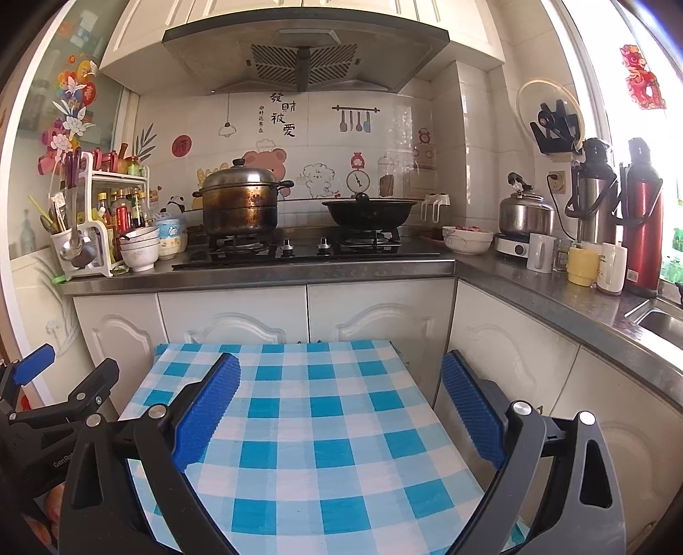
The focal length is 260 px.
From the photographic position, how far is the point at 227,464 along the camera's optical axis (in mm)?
290

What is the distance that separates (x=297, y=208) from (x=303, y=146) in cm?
27.7

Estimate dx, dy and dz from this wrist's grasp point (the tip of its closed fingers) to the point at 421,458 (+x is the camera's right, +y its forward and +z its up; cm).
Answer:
(11.6, 18.9, -22.8)

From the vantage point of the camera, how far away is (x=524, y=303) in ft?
1.372

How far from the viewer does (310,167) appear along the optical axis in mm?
1040

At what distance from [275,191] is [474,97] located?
2.945 feet

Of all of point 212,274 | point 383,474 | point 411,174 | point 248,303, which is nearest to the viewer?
point 383,474

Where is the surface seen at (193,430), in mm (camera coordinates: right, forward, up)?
(-52, 69, -51)

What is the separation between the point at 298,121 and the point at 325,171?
0.261 m

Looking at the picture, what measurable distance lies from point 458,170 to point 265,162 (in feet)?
2.640

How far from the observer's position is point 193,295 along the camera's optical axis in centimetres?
59.3

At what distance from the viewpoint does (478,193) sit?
2.986 feet

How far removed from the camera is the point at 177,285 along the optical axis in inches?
21.88

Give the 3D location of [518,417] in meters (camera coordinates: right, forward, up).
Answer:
(0.058, 0.065, -0.045)

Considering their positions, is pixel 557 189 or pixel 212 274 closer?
pixel 212 274

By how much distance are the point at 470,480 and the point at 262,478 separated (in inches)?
11.61

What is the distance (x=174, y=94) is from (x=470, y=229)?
1395 mm

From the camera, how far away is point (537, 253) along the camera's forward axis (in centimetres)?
54.0

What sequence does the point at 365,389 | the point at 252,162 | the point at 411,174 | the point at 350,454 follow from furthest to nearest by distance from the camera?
the point at 411,174
the point at 252,162
the point at 365,389
the point at 350,454

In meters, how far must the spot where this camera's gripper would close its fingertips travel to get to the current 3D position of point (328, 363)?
0.476

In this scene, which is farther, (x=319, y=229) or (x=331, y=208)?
(x=319, y=229)

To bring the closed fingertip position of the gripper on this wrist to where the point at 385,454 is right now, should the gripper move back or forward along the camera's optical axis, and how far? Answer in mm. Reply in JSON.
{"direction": "forward", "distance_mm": 203}

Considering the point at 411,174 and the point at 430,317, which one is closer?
the point at 430,317

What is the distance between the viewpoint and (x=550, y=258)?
0.528 meters

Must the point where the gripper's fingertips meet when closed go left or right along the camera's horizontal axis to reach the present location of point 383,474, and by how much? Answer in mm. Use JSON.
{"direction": "right", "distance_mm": 55}

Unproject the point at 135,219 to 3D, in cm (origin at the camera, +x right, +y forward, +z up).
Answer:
(-74.7, 70.4, 22.8)

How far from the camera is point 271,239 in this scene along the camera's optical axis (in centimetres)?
84.2
